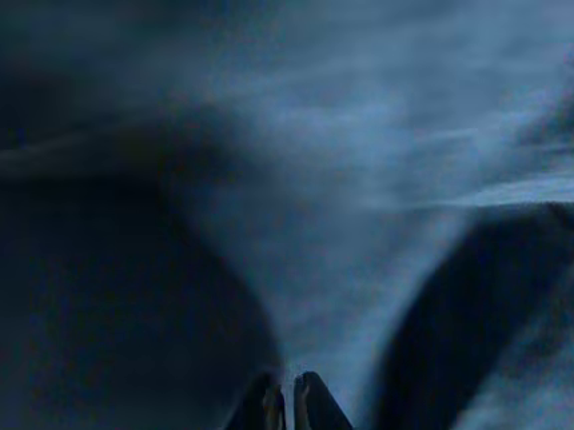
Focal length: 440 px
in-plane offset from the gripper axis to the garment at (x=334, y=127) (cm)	right by 1.6; up by 4.3
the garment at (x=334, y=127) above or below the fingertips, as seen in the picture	above
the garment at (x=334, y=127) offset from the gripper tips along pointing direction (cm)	7.5
